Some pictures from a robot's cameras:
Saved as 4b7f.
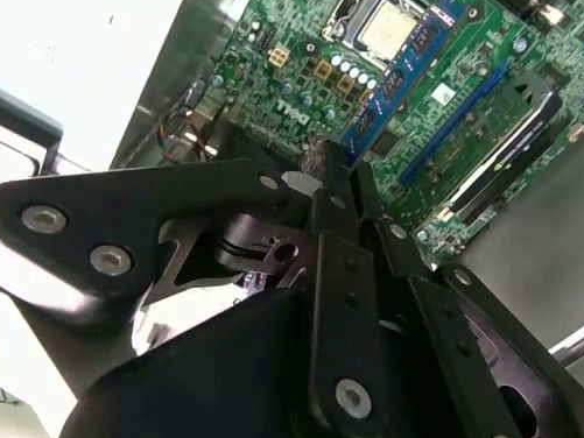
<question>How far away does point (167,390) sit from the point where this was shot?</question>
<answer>62 mm.</answer>
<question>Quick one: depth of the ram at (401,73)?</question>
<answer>148 mm.</answer>
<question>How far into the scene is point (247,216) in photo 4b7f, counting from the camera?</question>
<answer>110 mm.</answer>
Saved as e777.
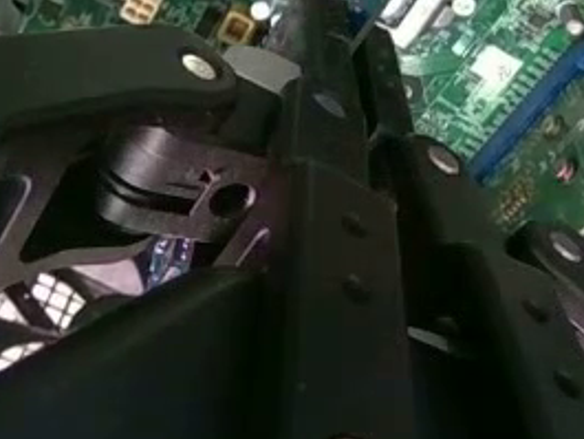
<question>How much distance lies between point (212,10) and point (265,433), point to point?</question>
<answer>229 mm.</answer>
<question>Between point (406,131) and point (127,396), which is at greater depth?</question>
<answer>Point (406,131).</answer>
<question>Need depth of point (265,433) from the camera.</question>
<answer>70 mm.</answer>
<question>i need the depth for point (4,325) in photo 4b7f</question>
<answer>75 mm.</answer>
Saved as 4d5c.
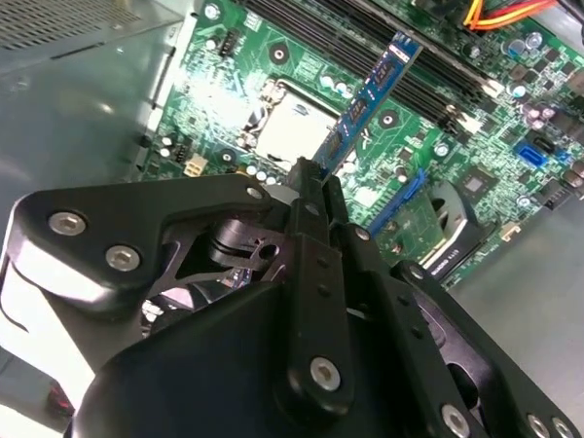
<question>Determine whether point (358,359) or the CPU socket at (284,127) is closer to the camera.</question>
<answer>Point (358,359).</answer>
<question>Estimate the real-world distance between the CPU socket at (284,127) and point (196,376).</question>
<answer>194 mm.</answer>
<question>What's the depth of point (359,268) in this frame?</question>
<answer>112 mm.</answer>
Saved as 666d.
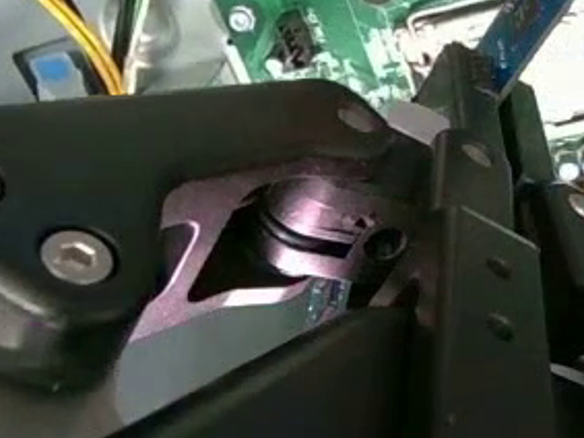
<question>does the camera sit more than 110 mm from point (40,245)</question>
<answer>No.</answer>
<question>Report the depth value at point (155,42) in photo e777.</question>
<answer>114 mm.</answer>
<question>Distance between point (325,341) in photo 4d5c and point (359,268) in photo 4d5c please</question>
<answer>43 mm.</answer>
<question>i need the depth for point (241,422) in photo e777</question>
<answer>76 mm.</answer>
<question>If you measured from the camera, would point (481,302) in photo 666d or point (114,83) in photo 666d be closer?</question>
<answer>Point (481,302) in photo 666d.</answer>
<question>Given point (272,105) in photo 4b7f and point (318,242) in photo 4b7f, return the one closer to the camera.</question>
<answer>Point (318,242) in photo 4b7f.</answer>
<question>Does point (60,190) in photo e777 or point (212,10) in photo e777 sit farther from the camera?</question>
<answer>Point (212,10) in photo e777.</answer>
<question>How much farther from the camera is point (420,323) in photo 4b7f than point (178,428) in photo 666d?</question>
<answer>23 mm.</answer>
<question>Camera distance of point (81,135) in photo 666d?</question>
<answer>90 mm.</answer>
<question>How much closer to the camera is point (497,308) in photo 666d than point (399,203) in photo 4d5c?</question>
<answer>162 mm.</answer>
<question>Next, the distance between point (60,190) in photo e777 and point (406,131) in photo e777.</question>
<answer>56 mm.</answer>
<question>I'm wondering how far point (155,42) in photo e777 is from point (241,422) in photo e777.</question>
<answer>57 mm.</answer>
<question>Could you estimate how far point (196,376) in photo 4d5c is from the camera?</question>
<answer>62 mm.</answer>
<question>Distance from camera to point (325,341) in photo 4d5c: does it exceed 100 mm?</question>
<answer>No.</answer>
